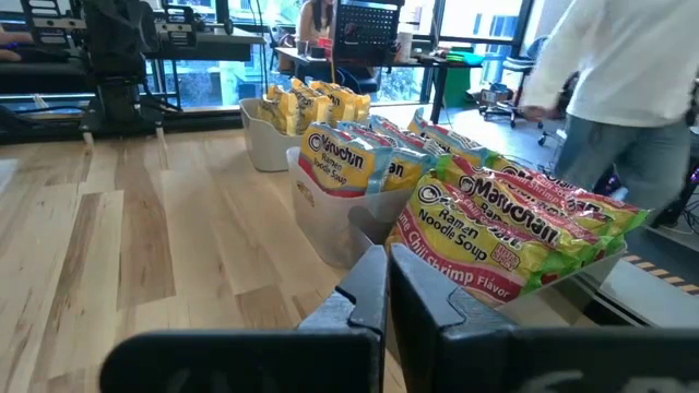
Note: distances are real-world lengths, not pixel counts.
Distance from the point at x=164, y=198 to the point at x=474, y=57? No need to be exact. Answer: Roughly 3447 millimeters.
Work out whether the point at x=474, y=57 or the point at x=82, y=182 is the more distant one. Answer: The point at x=474, y=57.
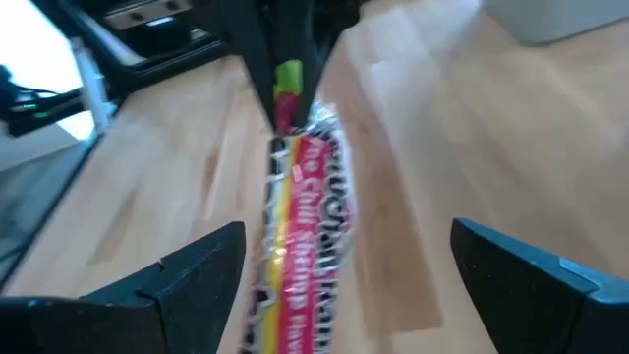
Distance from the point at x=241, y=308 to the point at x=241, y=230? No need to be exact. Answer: Roughly 142 millimeters.
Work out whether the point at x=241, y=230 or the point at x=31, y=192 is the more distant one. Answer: The point at x=31, y=192.
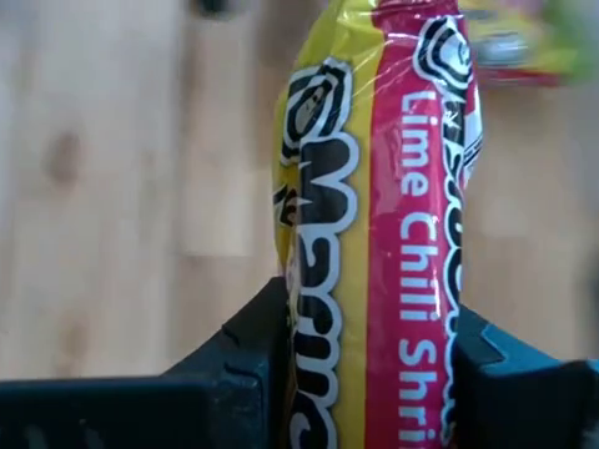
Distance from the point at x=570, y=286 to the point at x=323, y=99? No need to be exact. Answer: Roughly 203 millimeters.
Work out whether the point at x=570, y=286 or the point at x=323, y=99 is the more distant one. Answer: The point at x=570, y=286.
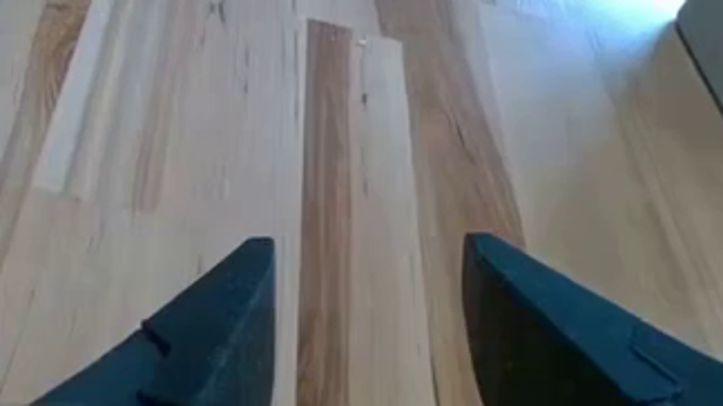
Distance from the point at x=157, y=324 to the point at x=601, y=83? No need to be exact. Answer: Roughly 327 millimeters.
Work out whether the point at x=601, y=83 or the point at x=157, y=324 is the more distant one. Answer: The point at x=601, y=83.
